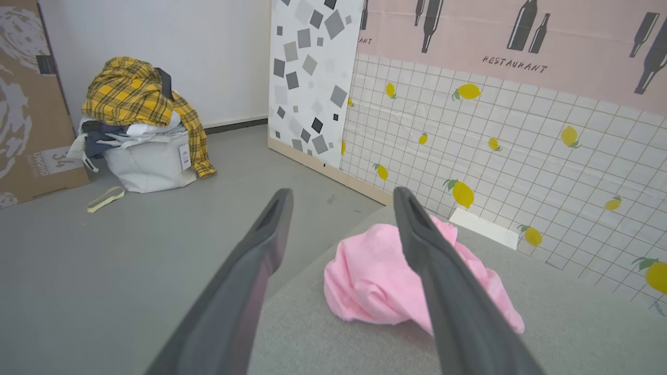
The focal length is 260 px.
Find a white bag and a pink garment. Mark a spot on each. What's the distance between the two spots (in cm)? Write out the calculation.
White bag: at (147, 165), depth ~ 102.6 cm
Pink garment: at (373, 292), depth ~ 26.4 cm
Gap across the image ~ 81.4 cm
Depth gap = 102.6 - 26.4 = 76.2 cm
Total distance = sqrt(gap across the image**2 + depth gap**2) = sqrt(81.4**2 + 76.2**2) = 111.5 cm
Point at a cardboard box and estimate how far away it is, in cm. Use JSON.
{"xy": [52, 177], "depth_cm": 98.2}
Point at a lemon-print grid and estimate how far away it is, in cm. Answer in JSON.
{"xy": [543, 184], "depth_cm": 78.3}
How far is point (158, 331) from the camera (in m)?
0.63
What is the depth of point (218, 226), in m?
0.98
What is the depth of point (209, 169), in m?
1.24
